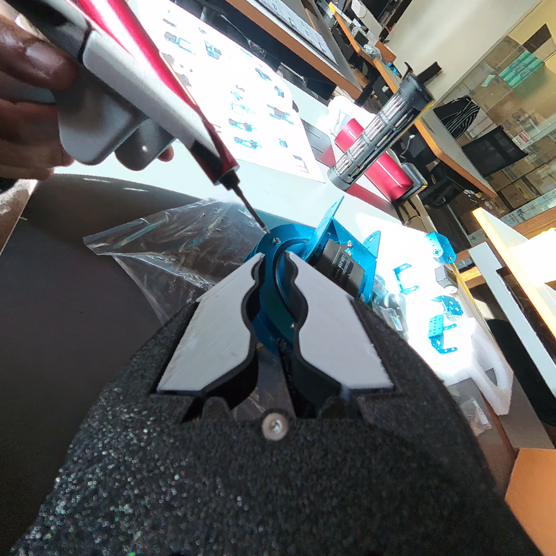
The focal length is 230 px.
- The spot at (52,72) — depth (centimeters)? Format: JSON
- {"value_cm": 10.3}
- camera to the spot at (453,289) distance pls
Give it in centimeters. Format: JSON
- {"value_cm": 46.3}
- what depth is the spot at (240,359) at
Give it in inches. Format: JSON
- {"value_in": 2.8}
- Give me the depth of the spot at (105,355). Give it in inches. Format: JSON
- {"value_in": 6.3}
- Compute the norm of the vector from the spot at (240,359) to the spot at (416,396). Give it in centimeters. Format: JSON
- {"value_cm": 4.9}
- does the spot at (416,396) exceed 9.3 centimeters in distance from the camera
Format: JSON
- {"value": false}
